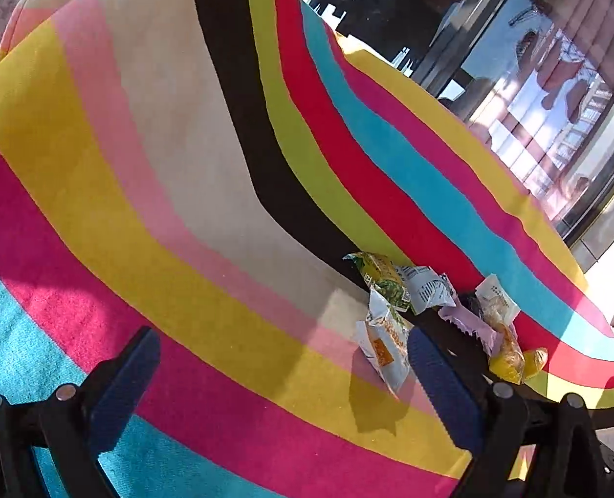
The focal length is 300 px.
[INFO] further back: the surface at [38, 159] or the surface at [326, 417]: The surface at [326, 417]
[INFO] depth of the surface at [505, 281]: 35.9 cm
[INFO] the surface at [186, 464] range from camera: 9.2 cm
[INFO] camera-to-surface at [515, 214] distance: 36.7 cm
